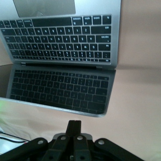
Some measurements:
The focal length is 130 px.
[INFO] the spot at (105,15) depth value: 0.24m
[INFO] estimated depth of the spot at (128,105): 0.37m
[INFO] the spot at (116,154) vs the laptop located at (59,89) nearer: The spot at (116,154)
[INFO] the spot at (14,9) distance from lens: 0.28m
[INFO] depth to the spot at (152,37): 0.25m
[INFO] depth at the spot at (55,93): 0.26m
